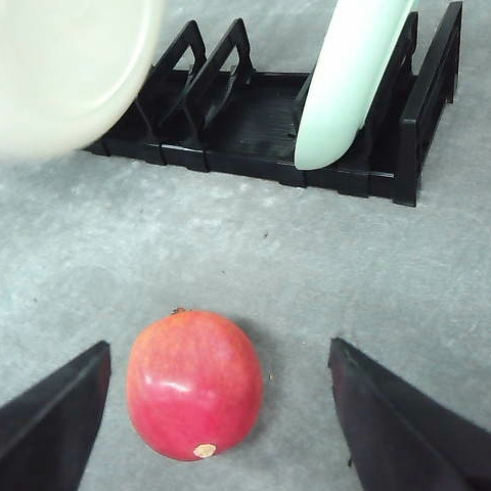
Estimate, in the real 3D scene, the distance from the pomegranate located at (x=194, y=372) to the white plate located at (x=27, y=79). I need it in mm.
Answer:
195 mm
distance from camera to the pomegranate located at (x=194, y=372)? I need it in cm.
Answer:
23.0 cm
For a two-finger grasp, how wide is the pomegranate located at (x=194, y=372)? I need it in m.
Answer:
0.072 m
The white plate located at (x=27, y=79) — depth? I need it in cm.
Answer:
27.3 cm
